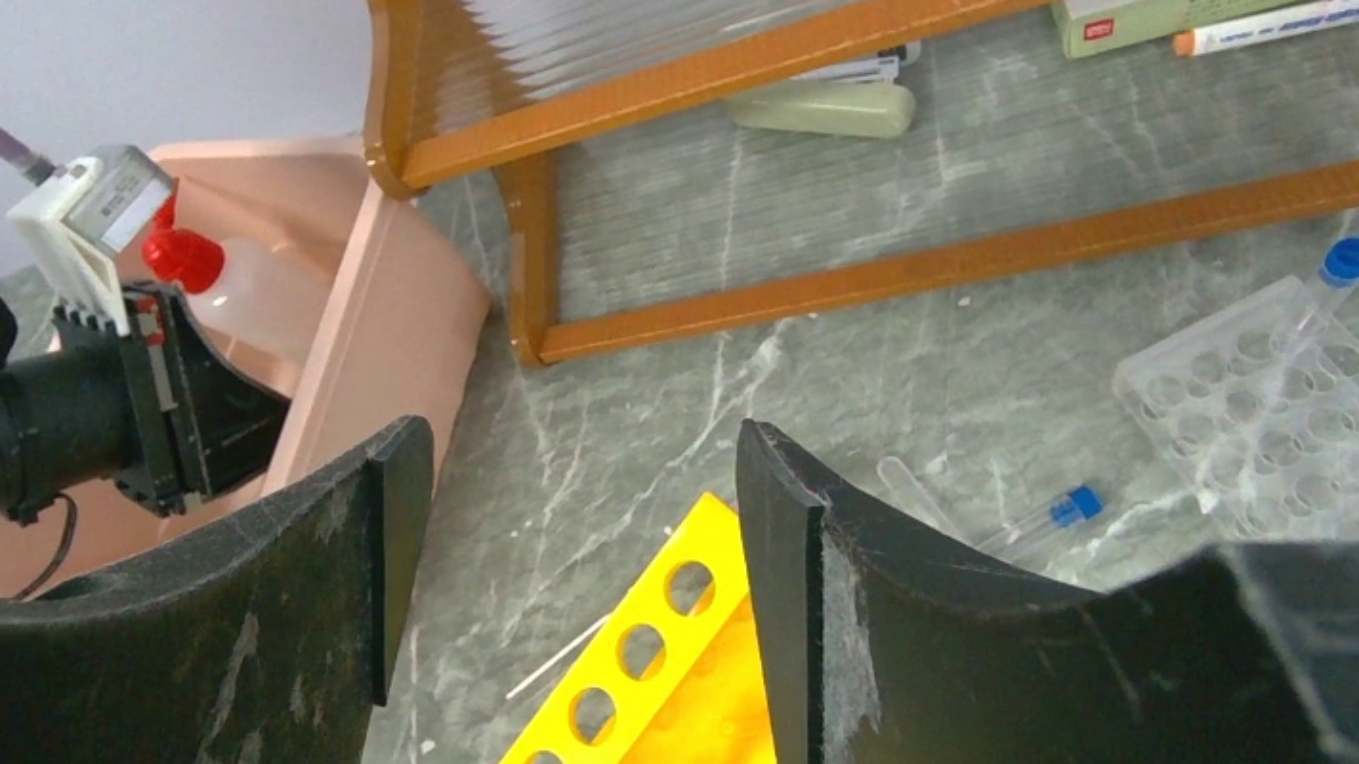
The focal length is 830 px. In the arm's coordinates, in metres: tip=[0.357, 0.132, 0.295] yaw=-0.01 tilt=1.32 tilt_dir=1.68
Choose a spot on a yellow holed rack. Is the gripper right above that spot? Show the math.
Yellow holed rack: at (680, 743)
Spot straight below the gripper: (849, 609)
Gap right in the image ≈ -0.076 m
Gap up in the image ≈ -0.058 m
Image right, in the arm's axes = (cos(yaw), sin(yaw)) = (cos(-0.01), sin(-0.01)) = (1.000, -0.010)
Image up, in the arm's axes = (-sin(yaw), cos(yaw)) = (0.010, 1.000)
Move = gap right × image right + gap up × image up = -0.076 × (1.000, -0.010) + (-0.058) × (0.010, 1.000) = (-0.077, -0.057) m
Target = tip + move = (0.357, 0.132) + (-0.077, -0.057) = (0.280, 0.075) m
Length of the move = √((-0.077)² + (-0.057)²) = 0.096 m
Lined up (within 0.02 m)? 0.096 ≥ 0.02, so no
